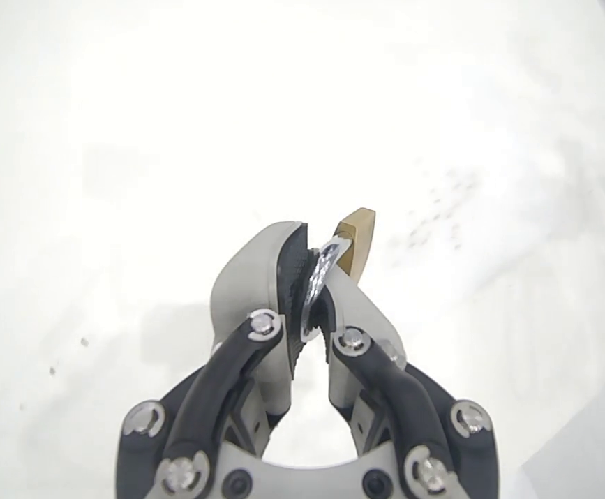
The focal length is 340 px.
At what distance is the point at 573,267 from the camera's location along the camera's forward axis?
350mm

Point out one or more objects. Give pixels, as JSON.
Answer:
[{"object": "shackle", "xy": [321, 278]}]

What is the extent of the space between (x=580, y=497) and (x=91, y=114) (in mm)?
1867

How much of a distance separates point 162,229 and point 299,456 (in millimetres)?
188

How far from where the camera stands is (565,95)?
39.2 centimetres

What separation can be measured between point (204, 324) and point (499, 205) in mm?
298

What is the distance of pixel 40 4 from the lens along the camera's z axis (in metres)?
0.23

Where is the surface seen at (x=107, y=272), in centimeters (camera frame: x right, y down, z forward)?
(-12.6, 1.5, 21.7)

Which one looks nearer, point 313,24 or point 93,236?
point 93,236

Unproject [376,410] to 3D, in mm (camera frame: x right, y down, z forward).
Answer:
(18, 39, 79)

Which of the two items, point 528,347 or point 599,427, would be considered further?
point 599,427

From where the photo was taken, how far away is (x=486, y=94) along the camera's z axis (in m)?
0.34

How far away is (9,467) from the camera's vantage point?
18.6cm

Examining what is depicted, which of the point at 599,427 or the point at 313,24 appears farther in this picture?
the point at 599,427

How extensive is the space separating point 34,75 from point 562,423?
547 millimetres

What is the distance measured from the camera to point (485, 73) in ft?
1.15

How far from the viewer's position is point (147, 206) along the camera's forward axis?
23.0 cm

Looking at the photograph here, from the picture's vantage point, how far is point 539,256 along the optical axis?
0.34m
